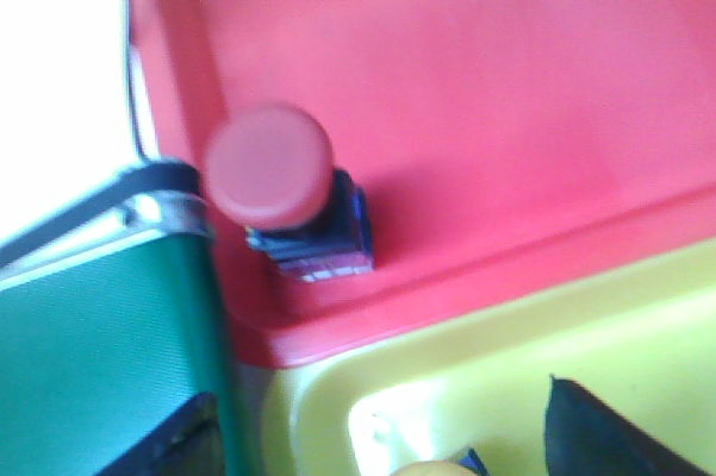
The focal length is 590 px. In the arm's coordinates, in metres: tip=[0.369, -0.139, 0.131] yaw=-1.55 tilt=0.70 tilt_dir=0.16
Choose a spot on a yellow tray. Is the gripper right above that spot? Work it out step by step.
Yellow tray: pixel (660, 333)
Going straight down, the gripper lands at: (425, 451)
Gap right in the picture ≈ 0.089 m
Gap up in the picture ≈ 0.040 m
Picture right, in the arm's axes = (cos(yaw), sin(yaw)) = (cos(-1.55), sin(-1.55)) = (0.021, -1.000)
Picture up, in the arm's axes = (-sin(yaw), cos(yaw)) = (1.000, 0.021)
Move = gap right · picture right + gap up · picture up = 0.089 · (0.021, -1.000) + 0.040 · (1.000, 0.021) = (0.042, -0.088) m
New position = tip + move = (0.369, -0.139) + (0.042, -0.088) = (0.411, -0.227) m
Length of the move = √(0.042² + (-0.088)²) = 0.098 m
Lined up (within 0.02 m)? 0.098 ≥ 0.02, so no
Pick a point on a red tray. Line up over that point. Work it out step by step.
Red tray: pixel (533, 145)
Going straight down, the gripper lands at: (425, 451)
Gap right in the picture ≈ 0.051 m
Gap up in the picture ≈ 0.121 m
Picture right, in the arm's axes = (cos(yaw), sin(yaw)) = (cos(-1.55), sin(-1.55)) = (0.021, -1.000)
Picture up, in the arm's axes = (-sin(yaw), cos(yaw)) = (1.000, 0.021)
Move = gap right · picture right + gap up · picture up = 0.051 · (0.021, -1.000) + 0.121 · (1.000, 0.021) = (0.122, -0.048) m
New position = tip + move = (0.369, -0.139) + (0.122, -0.048) = (0.491, -0.187) m
Length of the move = √(0.122² + (-0.048)²) = 0.131 m
Lined up before moving (within 0.02 m)? 0.131 ≥ 0.02, so no
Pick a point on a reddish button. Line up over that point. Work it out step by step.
Reddish button: pixel (271, 157)
Going straight down, the gripper lands at: (425, 451)
Gap right in the picture ≈ -0.036 m
Gap up in the picture ≈ 0.080 m
Picture right, in the arm's axes = (cos(yaw), sin(yaw)) = (cos(-1.55), sin(-1.55)) = (0.021, -1.000)
Picture up, in the arm's axes = (-sin(yaw), cos(yaw)) = (1.000, 0.021)
Move = gap right · picture right + gap up · picture up = -0.036 · (0.021, -1.000) + 0.080 · (1.000, 0.021) = (0.079, 0.038) m
New position = tip + move = (0.369, -0.139) + (0.079, 0.038) = (0.448, -0.101) m
Length of the move = √(0.079² + 0.038²) = 0.088 m
Lined up before moving (within 0.02 m)? 0.088 ≥ 0.02, so no
